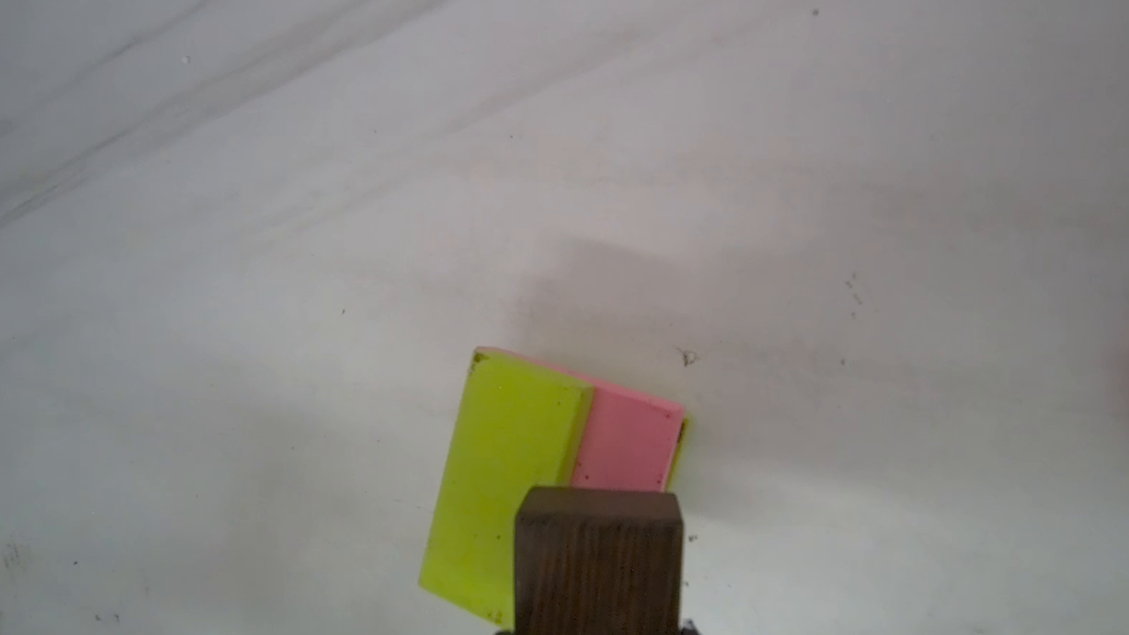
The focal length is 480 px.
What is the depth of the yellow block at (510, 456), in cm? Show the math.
Real size: about 6.1 cm
Edge pixels: (468, 610), (536, 364)
Size in the image = sqrt((536 - 468)^2 + (610 - 364)^2) = 255 px
Depth = focal length * real size / size in the image = 480 * 6.1 / 255 = 11.5 cm
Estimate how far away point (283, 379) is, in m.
0.192
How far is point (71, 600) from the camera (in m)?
0.232
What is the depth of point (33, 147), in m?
0.230
